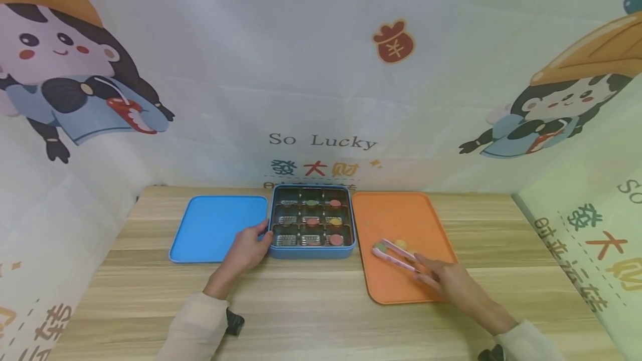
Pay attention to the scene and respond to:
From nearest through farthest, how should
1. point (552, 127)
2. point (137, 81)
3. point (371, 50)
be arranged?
1. point (371, 50)
2. point (137, 81)
3. point (552, 127)

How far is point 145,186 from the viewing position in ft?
2.093

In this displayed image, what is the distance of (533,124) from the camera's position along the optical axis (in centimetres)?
51.6

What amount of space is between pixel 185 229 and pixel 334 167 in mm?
361

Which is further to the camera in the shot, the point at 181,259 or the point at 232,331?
the point at 181,259

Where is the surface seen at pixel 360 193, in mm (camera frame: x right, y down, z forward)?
(86, 44, 704)

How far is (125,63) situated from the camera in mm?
391

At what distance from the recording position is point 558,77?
16.29 inches

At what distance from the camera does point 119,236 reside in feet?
1.798

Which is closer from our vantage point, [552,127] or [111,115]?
[111,115]

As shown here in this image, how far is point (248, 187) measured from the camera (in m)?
0.675

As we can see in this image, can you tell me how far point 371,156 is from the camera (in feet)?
1.857

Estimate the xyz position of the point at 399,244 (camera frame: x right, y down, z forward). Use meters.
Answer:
(0.162, 0.165, 0.595)

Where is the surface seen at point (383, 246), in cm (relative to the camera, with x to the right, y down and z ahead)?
(12.4, 16.6, 58.1)

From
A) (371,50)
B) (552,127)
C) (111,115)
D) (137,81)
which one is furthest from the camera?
(552,127)

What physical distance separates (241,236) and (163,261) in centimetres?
18.4

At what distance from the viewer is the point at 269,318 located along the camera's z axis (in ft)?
1.540

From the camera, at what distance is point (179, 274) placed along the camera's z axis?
500 millimetres

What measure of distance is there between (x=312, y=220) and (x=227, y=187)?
0.239 metres

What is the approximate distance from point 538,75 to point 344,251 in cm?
48.3

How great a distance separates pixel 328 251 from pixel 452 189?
423 millimetres

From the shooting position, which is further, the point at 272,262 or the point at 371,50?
the point at 272,262

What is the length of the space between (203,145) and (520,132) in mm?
652
